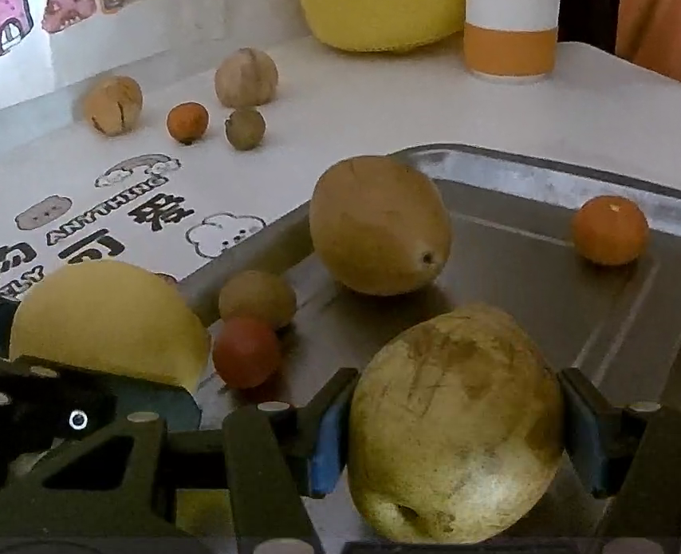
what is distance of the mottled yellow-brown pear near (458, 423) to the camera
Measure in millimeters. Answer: 105 millimeters
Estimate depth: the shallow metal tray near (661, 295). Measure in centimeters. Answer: 21.8 centimeters
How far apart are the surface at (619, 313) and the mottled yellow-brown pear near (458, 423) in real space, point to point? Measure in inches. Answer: 5.6 inches
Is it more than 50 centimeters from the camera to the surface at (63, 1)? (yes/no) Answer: No
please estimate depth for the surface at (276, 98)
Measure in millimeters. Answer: 454 millimeters
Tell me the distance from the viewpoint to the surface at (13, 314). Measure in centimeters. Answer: 17.8 centimeters
